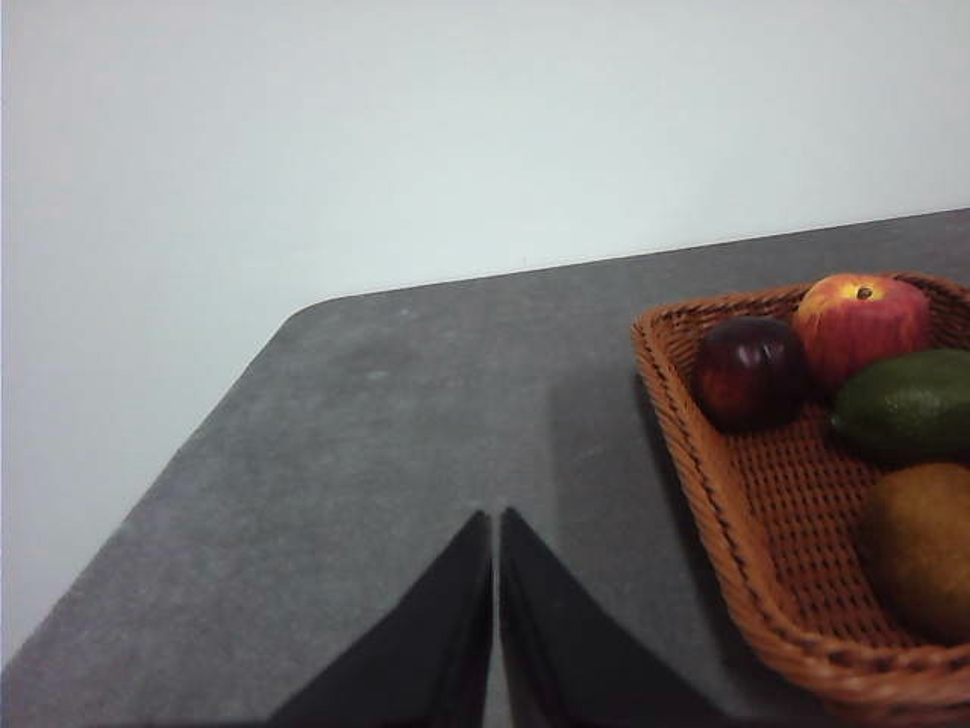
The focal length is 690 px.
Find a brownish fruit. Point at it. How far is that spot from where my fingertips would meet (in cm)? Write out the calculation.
Where the fingertips would meet: at (502, 530), depth ≈ 12.3 cm
Brownish fruit: at (922, 548), depth ≈ 25.0 cm
Ahead = object depth − fingertip depth = 25.0 − 12.3 = 12.7 cm
Right of the fingertips ≈ 15.3 cm
Down from the fingertips ≈ 3.7 cm
Total distance = √(ahead² + right² + down²) = √(12.7² + 15.3² + 3.7²) = 20.2 cm
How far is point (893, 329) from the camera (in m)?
0.362
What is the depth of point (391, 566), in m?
0.358
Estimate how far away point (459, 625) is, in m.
0.085
